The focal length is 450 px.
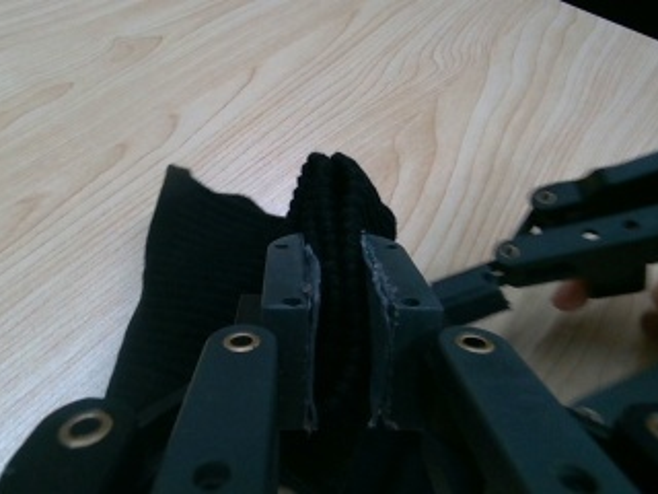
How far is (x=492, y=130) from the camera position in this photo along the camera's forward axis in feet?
0.890

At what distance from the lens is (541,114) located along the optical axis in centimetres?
29.0

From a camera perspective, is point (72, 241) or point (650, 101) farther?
point (650, 101)

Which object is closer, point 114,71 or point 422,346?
point 422,346

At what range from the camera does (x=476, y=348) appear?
0.240 ft

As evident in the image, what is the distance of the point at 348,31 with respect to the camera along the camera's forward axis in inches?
12.26

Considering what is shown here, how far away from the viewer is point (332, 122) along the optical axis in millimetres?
249

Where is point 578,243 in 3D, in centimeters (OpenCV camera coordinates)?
(7.7, -0.1, 14.5)

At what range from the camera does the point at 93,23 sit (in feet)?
0.874

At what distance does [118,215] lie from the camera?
186 millimetres

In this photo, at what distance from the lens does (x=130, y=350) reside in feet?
0.460

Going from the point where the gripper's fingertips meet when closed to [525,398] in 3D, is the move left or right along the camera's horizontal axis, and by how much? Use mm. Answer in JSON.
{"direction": "right", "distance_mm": 26}

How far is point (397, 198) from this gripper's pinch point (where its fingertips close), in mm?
119

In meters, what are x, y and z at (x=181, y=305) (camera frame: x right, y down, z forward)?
(-0.050, 0.020, 0.146)

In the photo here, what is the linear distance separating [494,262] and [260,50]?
205 mm

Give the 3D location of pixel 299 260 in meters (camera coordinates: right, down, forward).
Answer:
(-0.007, 0.003, 0.096)

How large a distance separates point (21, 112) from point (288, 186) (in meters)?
0.141

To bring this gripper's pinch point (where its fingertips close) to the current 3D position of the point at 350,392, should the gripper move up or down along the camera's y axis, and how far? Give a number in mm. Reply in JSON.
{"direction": "down", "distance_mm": 21}

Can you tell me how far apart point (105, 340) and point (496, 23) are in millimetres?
357

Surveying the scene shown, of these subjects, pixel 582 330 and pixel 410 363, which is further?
pixel 582 330

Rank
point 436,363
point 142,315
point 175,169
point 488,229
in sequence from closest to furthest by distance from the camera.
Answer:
point 436,363
point 142,315
point 175,169
point 488,229

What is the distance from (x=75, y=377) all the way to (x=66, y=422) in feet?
0.349

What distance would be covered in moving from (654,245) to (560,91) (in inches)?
8.25

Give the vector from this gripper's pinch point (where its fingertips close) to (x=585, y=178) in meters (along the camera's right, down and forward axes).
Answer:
(0.084, -0.030, 0.039)

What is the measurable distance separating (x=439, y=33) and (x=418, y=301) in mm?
306

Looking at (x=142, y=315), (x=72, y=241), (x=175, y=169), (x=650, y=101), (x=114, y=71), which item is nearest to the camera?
(x=142, y=315)

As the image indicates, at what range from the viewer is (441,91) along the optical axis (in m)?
0.287
